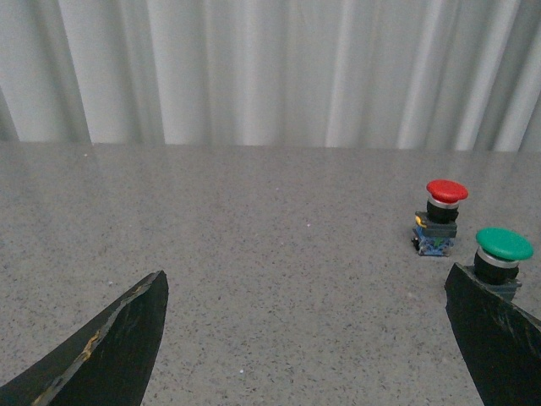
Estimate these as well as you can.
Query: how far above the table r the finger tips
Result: around 0.155 metres
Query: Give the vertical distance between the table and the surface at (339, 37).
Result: around 0.195 metres
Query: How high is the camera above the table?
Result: around 0.224 metres
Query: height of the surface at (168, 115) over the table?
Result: around 0.058 metres
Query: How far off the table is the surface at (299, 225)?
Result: around 0.000 metres
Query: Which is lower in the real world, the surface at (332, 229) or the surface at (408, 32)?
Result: the surface at (332, 229)
